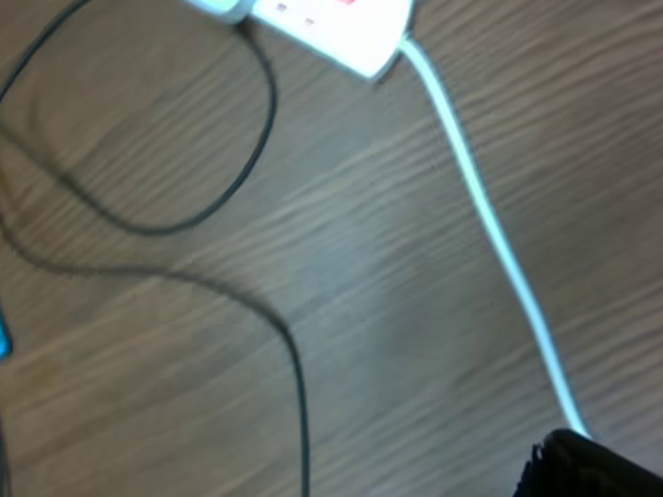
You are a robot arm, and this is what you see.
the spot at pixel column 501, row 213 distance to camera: 16 inches
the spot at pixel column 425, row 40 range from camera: 16 inches
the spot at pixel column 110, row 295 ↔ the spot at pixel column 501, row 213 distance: 12 inches
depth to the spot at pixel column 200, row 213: 18 inches
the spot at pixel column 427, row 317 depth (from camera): 17 inches
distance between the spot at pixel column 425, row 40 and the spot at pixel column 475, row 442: 11 inches
